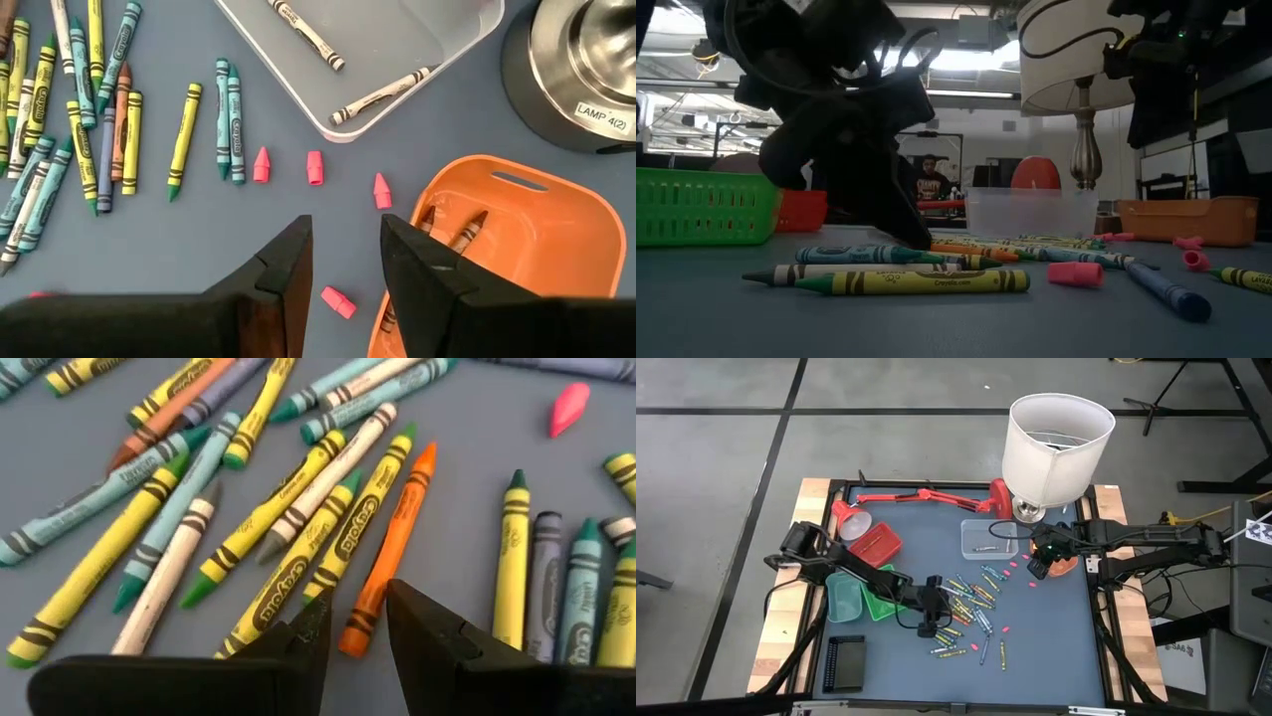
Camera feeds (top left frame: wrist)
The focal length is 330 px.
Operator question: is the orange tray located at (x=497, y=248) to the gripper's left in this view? no
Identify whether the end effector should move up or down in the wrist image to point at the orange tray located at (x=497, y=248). down
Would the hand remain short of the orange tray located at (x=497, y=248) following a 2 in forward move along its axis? yes
